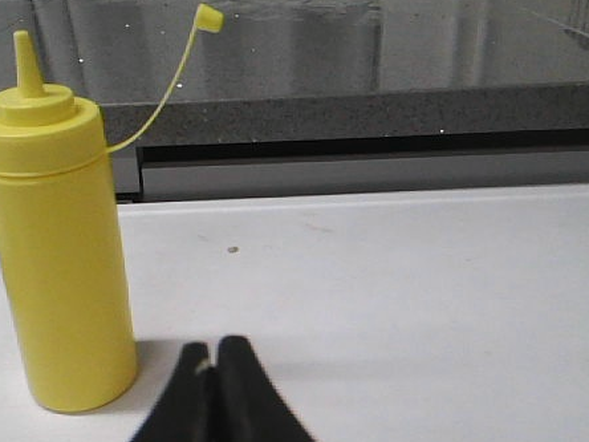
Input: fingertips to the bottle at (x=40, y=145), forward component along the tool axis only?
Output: ~186 millimetres.
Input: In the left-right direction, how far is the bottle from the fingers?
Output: Left by 82 millimetres.
